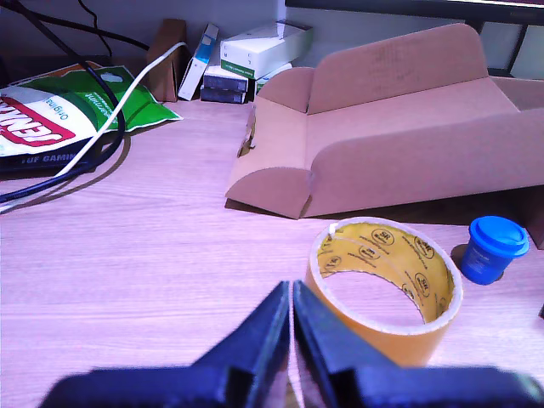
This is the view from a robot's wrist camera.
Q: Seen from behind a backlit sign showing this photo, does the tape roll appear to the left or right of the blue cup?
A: right
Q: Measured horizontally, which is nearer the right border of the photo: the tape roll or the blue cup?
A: the blue cup
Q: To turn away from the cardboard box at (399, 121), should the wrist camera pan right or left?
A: left
